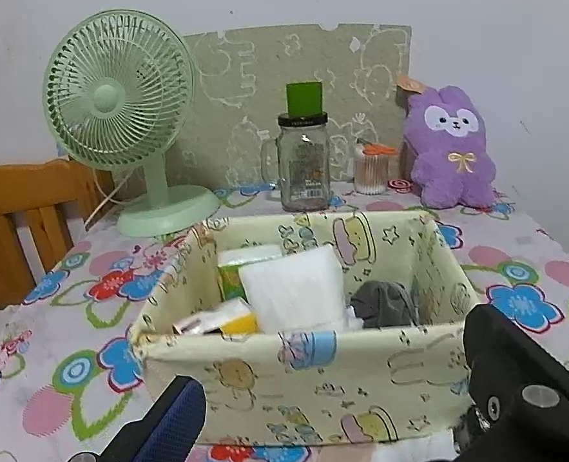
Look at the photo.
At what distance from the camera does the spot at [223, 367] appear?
Approx. 192 mm.
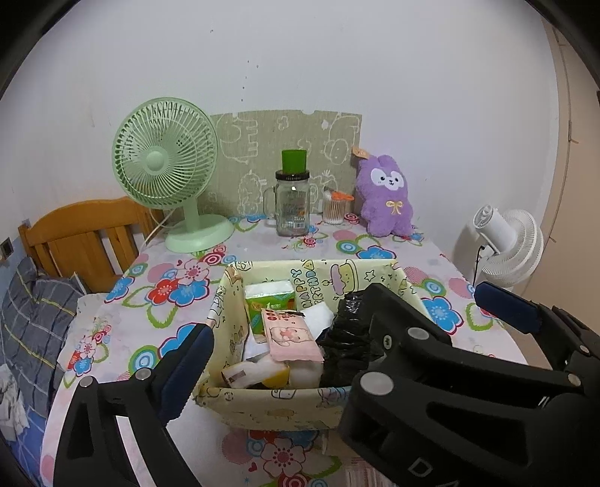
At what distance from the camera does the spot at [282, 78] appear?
Approx. 429 mm.
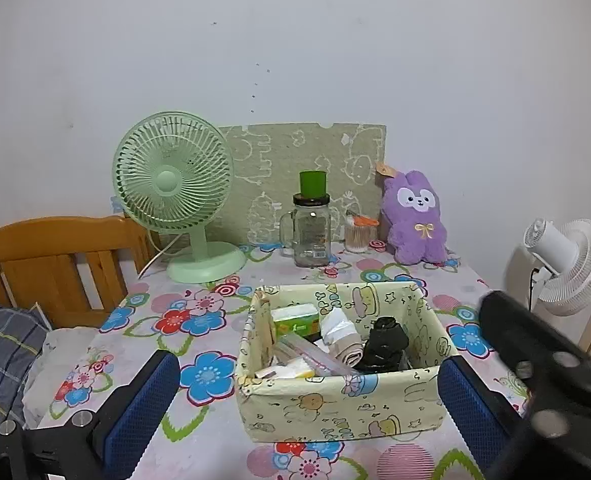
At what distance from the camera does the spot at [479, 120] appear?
Approx. 655 mm.
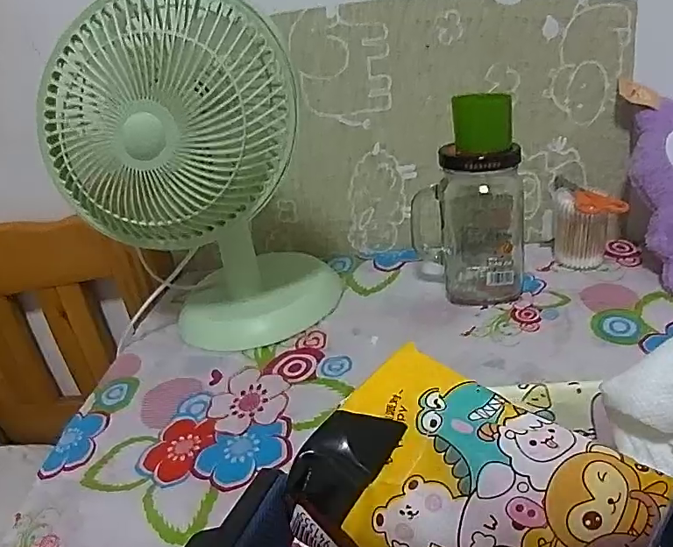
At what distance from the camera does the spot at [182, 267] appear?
Approx. 672 mm.
